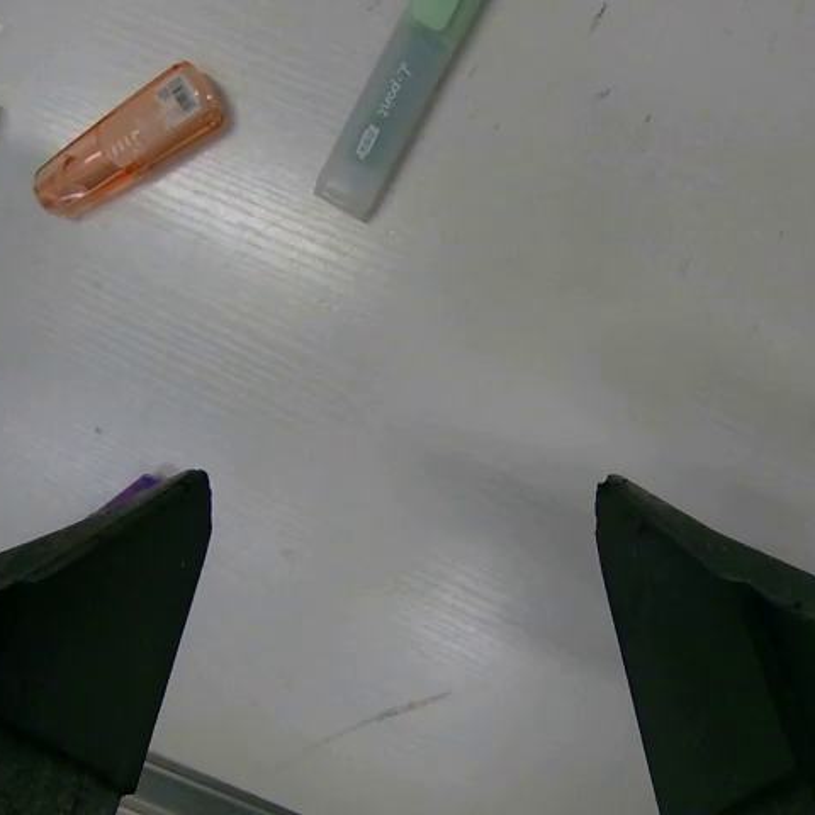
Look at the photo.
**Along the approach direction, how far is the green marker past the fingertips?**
Approximately 18.3 centimeters.

